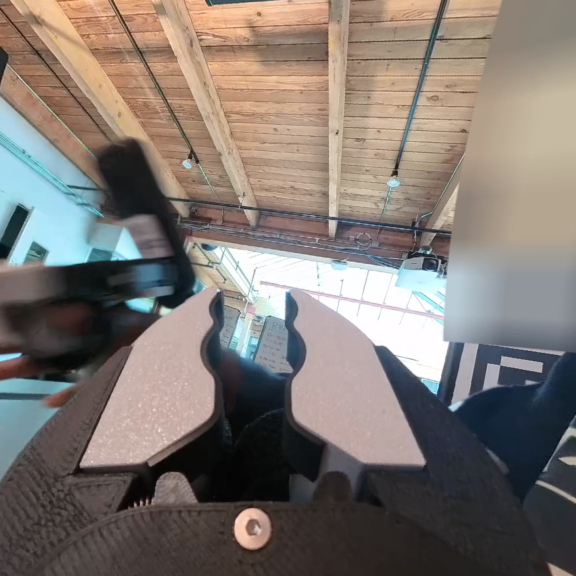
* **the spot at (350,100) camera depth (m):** 3.0
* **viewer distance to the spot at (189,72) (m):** 2.8
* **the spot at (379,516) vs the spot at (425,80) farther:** spot at (425,80)
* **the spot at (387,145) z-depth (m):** 3.4
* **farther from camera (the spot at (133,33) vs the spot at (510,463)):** spot at (133,33)
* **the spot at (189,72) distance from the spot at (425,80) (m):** 1.9
